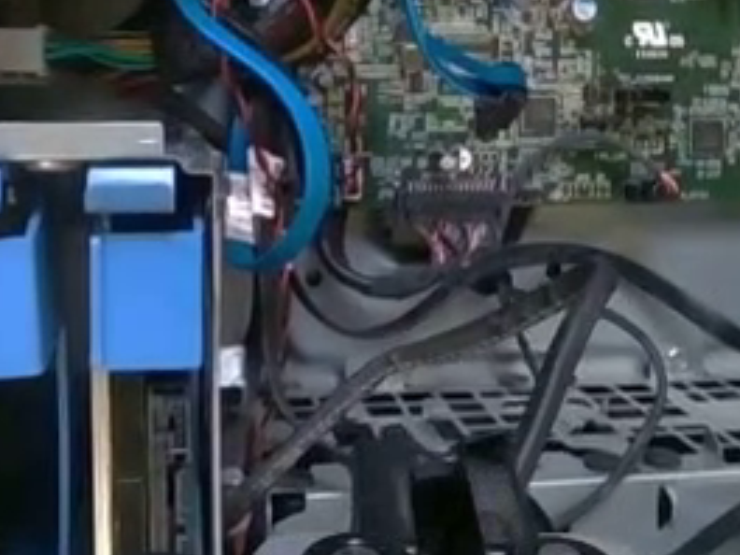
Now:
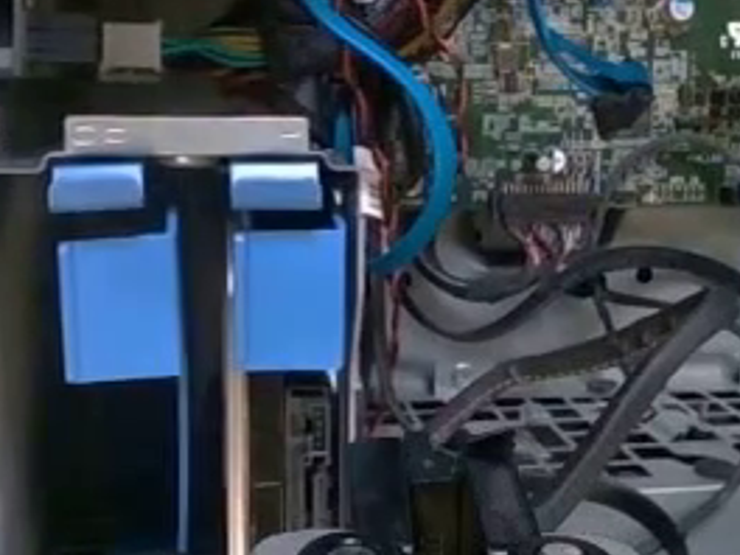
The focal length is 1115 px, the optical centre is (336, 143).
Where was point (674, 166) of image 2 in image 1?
[579, 164]
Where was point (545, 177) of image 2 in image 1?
[450, 176]
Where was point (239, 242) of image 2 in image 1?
[95, 244]
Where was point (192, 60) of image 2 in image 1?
[82, 63]
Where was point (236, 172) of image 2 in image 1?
[94, 176]
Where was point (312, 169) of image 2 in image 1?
[168, 173]
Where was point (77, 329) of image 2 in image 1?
out of view
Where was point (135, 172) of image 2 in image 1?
out of view
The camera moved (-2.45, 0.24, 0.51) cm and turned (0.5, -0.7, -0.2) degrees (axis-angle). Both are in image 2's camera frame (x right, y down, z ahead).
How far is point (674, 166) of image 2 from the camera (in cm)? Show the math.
Match in image 1: (579, 164)
Lens distortion: small
Corrected for the turn = (579, 164) rotated by (-0.5, 0.7, 0.2) degrees = (593, 175)
Parallax in x = 593 - 674 = -81 px
Pixels from centre = 593 - 336 = 257 px
Depth = (focal length * move right - pixels from centre * move ahead) / parallax = (1115 * (-2.45) - 257 * 0.51) / (-81) = (-2731.75 - 131.07) / (-81) = -2862.82 / (-81) = 35.3 cm
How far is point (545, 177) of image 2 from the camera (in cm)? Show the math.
Match in image 1: (450, 176)
Lens distortion: small
Corrected for the turn = (450, 176) rotated by (-0.5, 0.7, 0.2) degrees = (464, 186)
Parallax in x = 464 - 545 = -81 px
Pixels from centre = 464 - 336 = 128 px
Depth = (focal length * move right - pixels from centre * move ahead) / parallax = (1115 * (-2.45) - 128 * 0.51) / (-81) = (-2731.75 - 65.28) / (-81) = -2797.03 / (-81) = 34.5 cm
